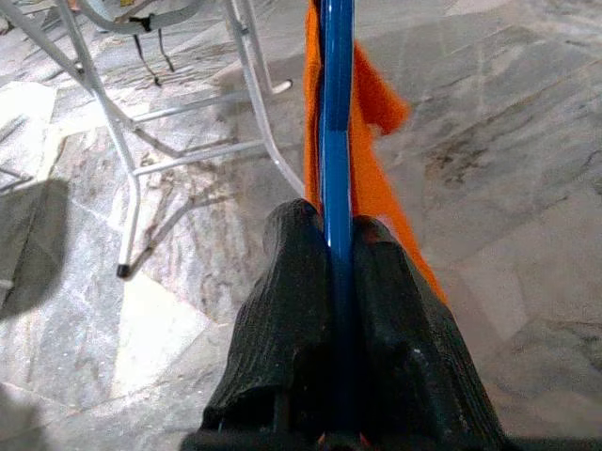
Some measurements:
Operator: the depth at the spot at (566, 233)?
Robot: 83.4 centimetres
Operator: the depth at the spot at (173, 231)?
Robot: 96.9 centimetres
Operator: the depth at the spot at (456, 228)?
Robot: 87.3 centimetres
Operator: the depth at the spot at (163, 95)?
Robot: 134.9 centimetres
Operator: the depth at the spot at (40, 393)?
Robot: 77.6 centimetres
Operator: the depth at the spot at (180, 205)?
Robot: 101.9 centimetres
